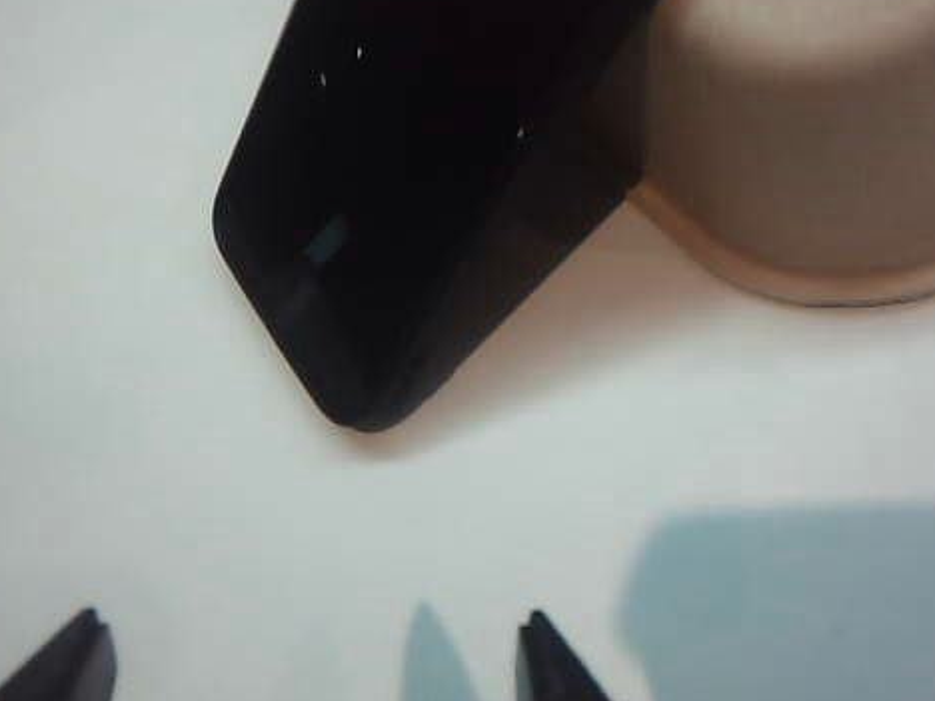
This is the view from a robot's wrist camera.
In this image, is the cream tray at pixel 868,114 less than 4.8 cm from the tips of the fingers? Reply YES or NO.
NO
